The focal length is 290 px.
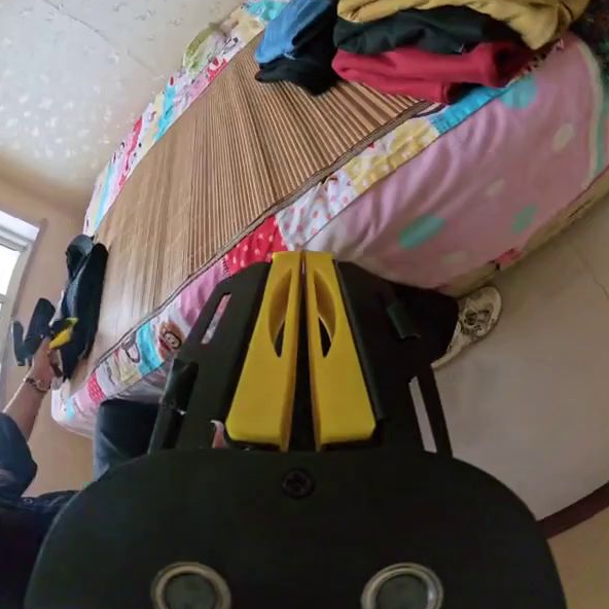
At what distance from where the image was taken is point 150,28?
0.83 m

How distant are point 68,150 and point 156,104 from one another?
78.1 centimetres

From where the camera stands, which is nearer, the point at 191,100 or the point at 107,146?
the point at 191,100

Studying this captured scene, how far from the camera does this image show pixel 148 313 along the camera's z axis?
475 mm

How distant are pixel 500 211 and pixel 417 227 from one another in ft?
0.33

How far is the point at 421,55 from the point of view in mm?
173

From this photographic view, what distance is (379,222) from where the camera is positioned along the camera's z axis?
25.0 centimetres

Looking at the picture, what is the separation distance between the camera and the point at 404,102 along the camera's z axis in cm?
22.5

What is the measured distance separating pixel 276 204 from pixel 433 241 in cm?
17.5

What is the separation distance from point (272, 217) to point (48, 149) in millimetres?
1988

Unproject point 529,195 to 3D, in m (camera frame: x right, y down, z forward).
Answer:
(0.240, -0.106, 0.237)

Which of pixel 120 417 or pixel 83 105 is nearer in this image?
pixel 120 417

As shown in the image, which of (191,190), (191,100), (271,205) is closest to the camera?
(271,205)

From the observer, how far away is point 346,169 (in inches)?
10.07

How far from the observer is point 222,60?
692 millimetres

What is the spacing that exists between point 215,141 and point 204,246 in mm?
256

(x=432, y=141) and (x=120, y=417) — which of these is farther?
(x=120, y=417)

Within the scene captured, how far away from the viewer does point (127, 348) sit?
0.47m

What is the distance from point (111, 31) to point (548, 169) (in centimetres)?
174.7

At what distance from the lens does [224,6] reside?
2.731 feet

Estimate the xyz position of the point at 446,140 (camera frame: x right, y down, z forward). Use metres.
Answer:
(0.121, -0.133, 0.199)

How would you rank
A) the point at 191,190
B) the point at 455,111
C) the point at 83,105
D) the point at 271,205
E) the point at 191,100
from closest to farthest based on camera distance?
the point at 455,111, the point at 271,205, the point at 191,190, the point at 191,100, the point at 83,105

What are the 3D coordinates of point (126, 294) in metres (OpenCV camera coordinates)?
(-0.403, -0.012, 0.584)
